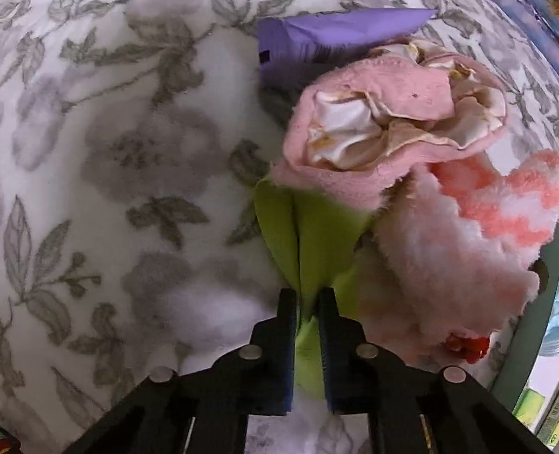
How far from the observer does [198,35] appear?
13.5 cm

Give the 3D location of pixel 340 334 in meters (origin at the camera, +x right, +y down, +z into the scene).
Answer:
(0.020, 0.036, 0.088)

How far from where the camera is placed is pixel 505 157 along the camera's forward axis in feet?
0.54

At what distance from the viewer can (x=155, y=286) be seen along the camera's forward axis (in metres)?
0.12

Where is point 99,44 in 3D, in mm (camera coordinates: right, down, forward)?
(-114, -110, 124)

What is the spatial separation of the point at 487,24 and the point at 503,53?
60 millimetres

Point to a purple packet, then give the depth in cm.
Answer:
(337, 34), 8.7 cm

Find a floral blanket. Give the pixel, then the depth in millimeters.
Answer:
[94, 137], 119 millimeters

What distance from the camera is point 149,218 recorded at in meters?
0.12

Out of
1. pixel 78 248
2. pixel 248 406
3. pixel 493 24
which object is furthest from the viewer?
pixel 493 24

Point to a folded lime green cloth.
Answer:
(304, 239)

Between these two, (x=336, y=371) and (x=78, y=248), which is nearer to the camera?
(x=336, y=371)

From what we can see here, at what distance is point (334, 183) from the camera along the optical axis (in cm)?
8.7

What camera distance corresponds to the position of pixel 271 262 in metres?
0.13

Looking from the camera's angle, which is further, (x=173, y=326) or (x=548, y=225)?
(x=173, y=326)

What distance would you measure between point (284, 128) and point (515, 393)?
22.1cm

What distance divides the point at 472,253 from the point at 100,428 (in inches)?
4.67

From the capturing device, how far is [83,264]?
11.2 centimetres

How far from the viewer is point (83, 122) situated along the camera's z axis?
11.8cm

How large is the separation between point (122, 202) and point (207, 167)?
4.4 cm
